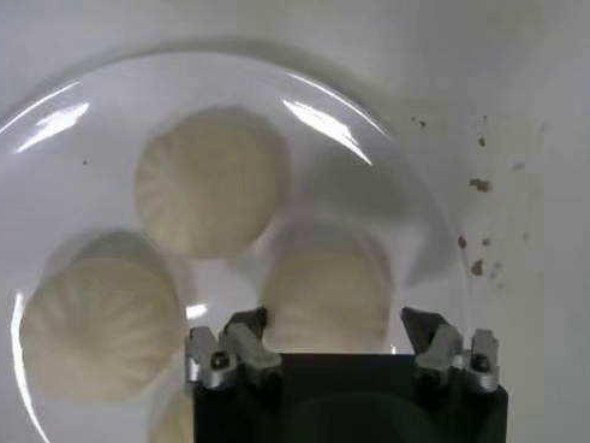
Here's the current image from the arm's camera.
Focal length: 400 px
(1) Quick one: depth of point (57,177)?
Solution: ~0.236 metres.
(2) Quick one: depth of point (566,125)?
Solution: ~0.268 metres.
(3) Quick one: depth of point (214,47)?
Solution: ~0.258 metres.
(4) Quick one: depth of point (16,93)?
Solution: ~0.250 metres.
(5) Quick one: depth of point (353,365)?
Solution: ~0.158 metres.
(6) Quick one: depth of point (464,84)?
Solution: ~0.266 metres.
